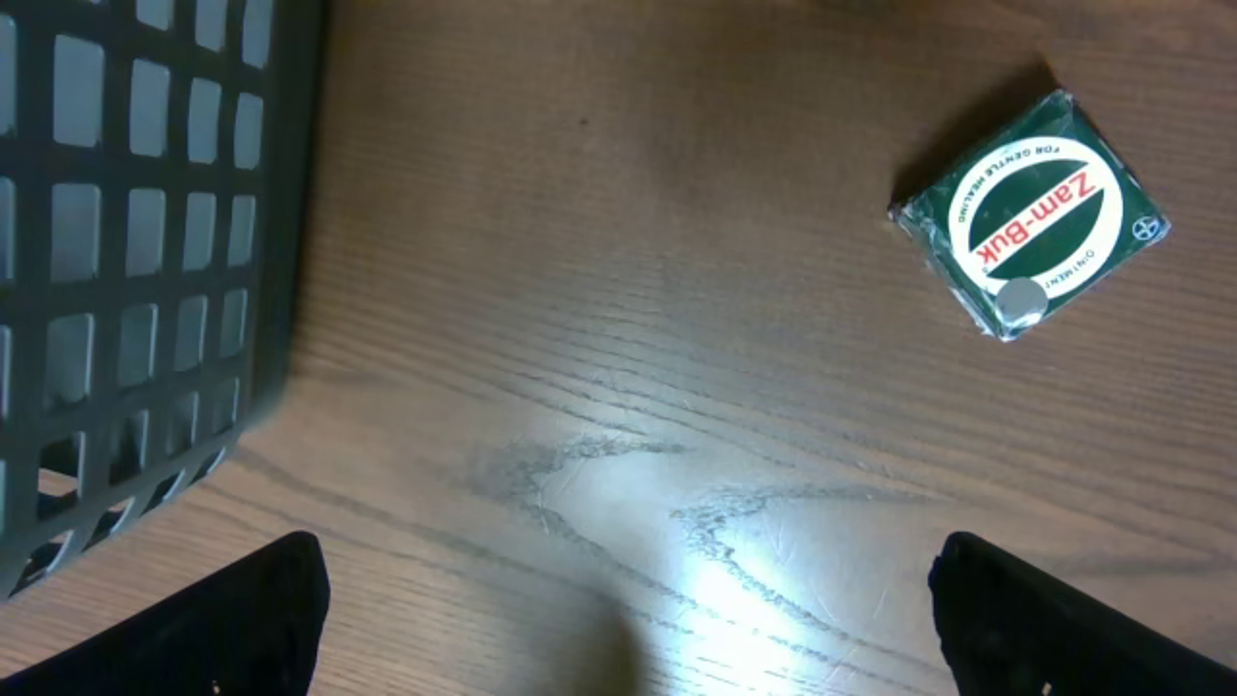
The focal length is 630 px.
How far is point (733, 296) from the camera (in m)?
0.261
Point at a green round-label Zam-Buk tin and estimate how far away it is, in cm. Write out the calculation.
Location: (1036, 215)
Opposite edges: (980, 149), (1082, 290)
Size in pixels = √((1082 - 980)² + (290 - 149)²) = 174 px
Real size ≈ 6.1 cm
Distance = focal length × real size / size in pixels = 630 × 6.1 / 174 = 22.1 cm
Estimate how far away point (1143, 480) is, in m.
0.245
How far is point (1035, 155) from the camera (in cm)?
21.1
